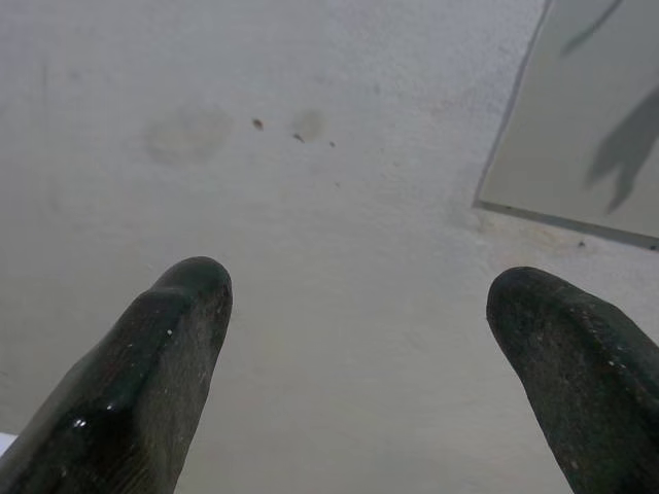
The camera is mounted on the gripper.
Of the two, the surface at column 91, row 301 and the surface at column 570, row 216, the one nearest the camera is the surface at column 570, row 216.
The depth of the surface at column 463, row 163 is 300mm.
Of the surface at column 544, row 332 and the surface at column 295, row 195, the one farther from the camera is the surface at column 295, row 195.
Measured point to point, the surface at column 463, row 163 and the surface at column 91, row 301 are 352mm apart.
Seen from the camera, the surface at column 124, row 116 lies at a depth of 315mm.
As far as I can tell, the surface at column 505, row 211 is 310mm from the camera.
Straight-line distance, the surface at column 505, row 211 to the surface at column 295, row 195: 159mm.
